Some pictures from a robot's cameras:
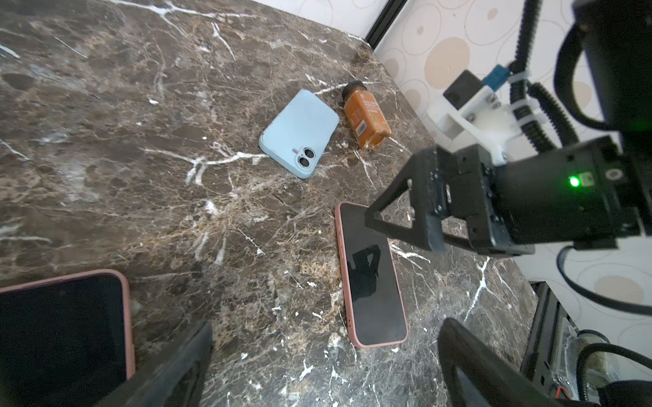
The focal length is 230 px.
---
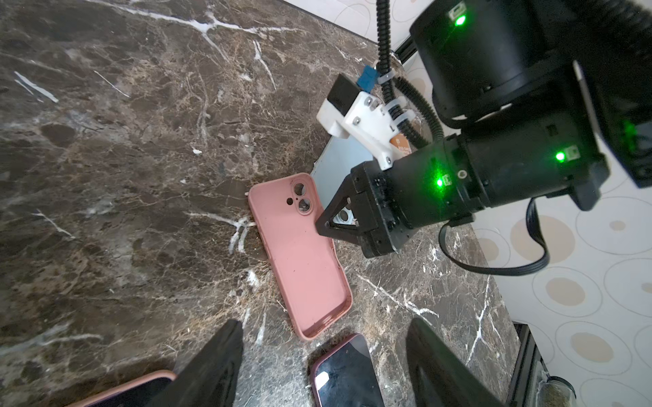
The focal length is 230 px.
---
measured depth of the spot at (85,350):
137 millimeters
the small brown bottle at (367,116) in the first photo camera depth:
356 millimeters
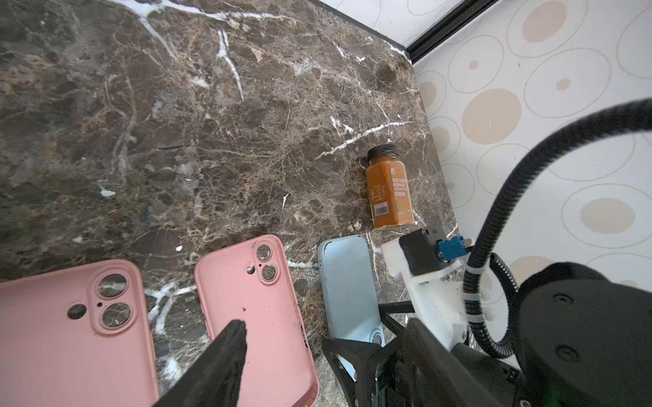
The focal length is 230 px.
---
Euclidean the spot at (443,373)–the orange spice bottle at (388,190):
244 millimeters
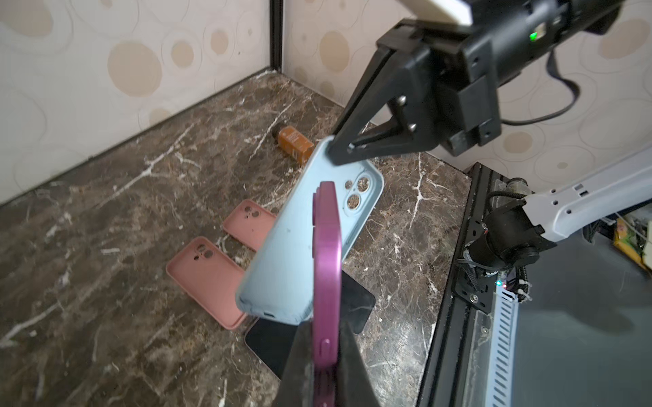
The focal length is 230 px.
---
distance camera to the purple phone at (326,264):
62 millimeters
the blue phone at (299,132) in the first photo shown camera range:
305 millimeters
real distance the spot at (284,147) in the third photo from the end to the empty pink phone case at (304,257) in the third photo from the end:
124 millimeters
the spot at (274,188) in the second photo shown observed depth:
246 millimeters
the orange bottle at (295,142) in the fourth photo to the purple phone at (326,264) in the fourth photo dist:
487 millimeters
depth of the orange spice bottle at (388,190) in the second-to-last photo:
296 millimeters
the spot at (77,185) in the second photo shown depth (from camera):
157 millimeters
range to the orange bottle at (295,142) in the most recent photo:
521 millimeters
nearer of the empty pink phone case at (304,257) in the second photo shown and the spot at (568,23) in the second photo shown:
the spot at (568,23) in the second photo shown
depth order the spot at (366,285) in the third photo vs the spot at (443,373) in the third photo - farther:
the spot at (366,285) in the third photo
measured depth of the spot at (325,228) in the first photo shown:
268 millimeters
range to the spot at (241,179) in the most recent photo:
494 millimeters
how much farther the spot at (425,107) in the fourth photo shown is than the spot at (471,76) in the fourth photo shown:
32 millimeters
